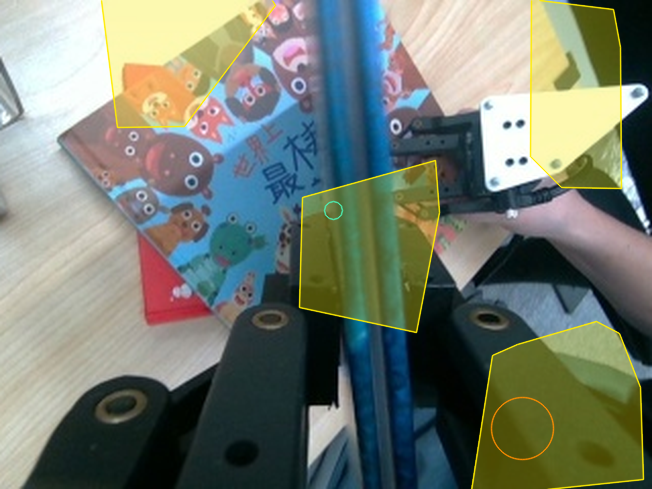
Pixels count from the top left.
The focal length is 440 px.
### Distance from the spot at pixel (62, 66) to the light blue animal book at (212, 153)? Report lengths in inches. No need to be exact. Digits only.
4

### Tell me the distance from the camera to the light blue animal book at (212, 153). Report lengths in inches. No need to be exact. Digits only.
12

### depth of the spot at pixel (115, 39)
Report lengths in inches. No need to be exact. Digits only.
11

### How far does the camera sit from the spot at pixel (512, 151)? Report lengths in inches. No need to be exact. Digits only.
10

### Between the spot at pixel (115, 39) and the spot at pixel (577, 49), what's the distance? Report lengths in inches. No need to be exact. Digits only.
20

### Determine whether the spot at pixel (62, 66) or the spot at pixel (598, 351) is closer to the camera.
spot at pixel (62, 66)

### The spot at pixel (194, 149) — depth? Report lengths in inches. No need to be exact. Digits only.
12

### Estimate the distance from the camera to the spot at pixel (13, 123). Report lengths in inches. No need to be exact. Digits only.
10

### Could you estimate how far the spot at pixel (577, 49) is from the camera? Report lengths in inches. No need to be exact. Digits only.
21

